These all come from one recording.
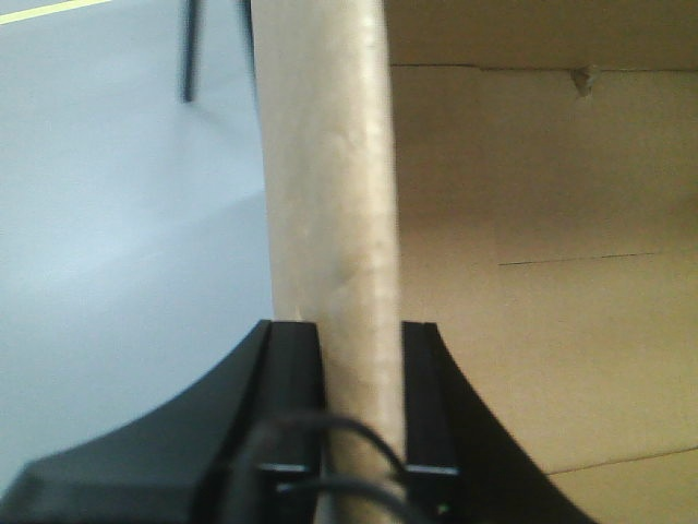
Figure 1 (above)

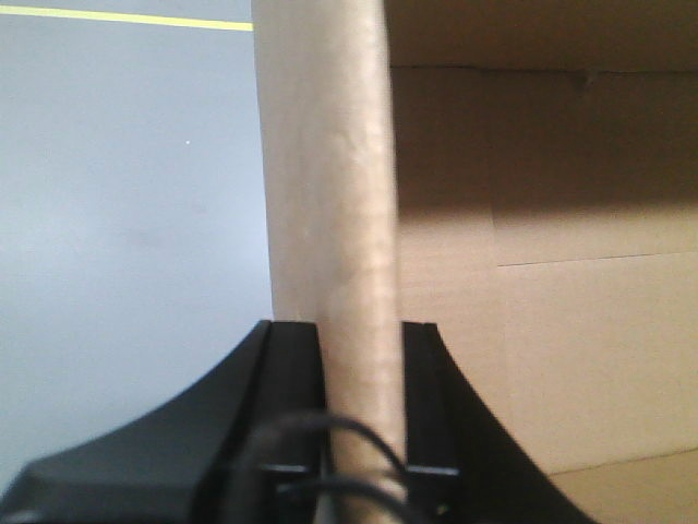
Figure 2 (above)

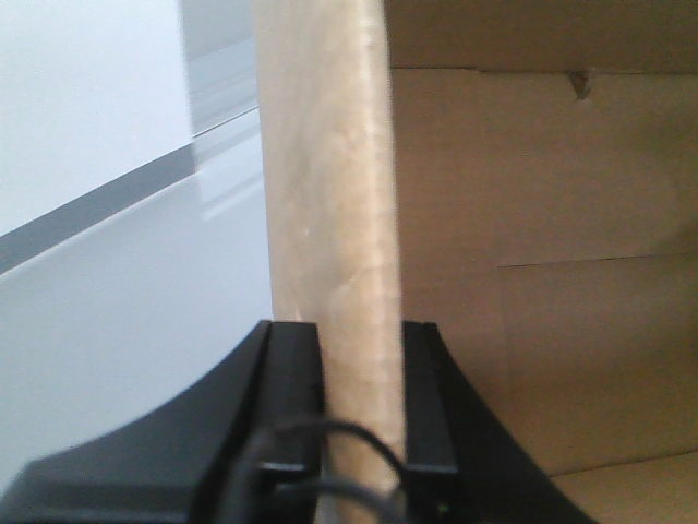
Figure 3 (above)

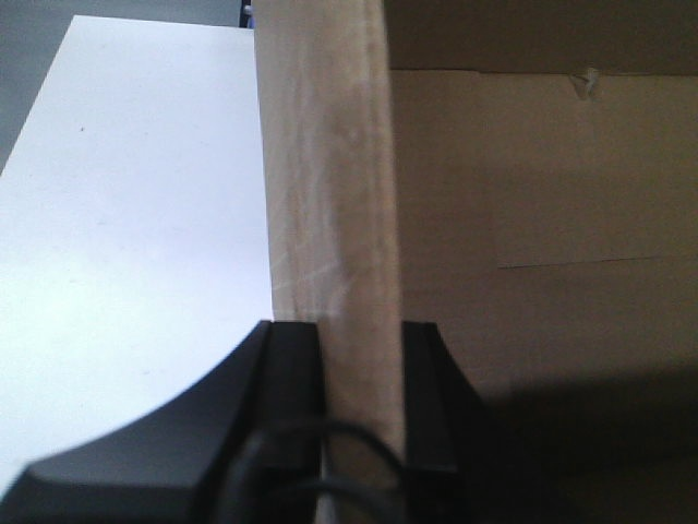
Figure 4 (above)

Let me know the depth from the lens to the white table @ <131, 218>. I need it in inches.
22.3 inches
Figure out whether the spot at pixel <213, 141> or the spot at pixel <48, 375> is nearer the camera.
the spot at pixel <48, 375>
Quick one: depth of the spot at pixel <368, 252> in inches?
3.0 inches
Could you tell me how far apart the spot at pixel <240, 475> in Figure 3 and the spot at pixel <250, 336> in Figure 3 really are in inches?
1.5 inches
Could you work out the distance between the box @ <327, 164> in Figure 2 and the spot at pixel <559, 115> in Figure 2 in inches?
12.4 inches
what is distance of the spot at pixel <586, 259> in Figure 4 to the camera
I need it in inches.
14.0 inches
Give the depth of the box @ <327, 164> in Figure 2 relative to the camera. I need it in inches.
3.9 inches
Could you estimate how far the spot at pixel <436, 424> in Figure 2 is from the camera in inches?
3.1 inches
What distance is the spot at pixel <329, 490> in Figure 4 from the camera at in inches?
3.0 inches
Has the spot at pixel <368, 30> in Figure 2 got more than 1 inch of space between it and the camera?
yes
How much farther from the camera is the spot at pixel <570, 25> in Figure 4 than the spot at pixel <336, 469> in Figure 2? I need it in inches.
9.3 inches
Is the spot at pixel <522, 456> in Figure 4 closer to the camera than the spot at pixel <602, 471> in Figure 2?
yes
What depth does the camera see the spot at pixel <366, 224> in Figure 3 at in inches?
3.4 inches
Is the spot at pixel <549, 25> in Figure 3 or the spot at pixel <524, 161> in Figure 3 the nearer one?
the spot at pixel <549, 25> in Figure 3
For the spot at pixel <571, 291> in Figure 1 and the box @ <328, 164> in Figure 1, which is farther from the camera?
the spot at pixel <571, 291> in Figure 1
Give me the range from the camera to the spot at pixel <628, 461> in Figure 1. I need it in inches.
13.1 inches
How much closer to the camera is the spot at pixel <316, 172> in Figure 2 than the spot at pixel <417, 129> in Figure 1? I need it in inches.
9.4 inches
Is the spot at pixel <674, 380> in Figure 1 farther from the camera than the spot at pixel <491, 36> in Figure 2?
yes
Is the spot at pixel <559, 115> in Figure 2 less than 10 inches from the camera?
no
